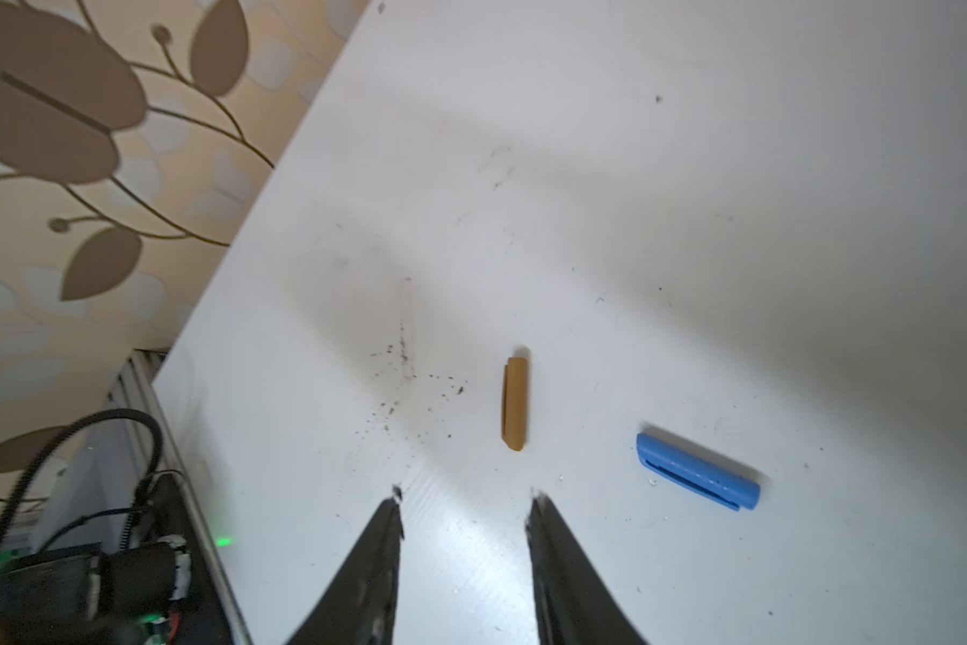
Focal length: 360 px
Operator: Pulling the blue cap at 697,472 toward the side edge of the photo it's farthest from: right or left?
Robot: left
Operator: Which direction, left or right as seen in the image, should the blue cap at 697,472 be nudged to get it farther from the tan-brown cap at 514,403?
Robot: right
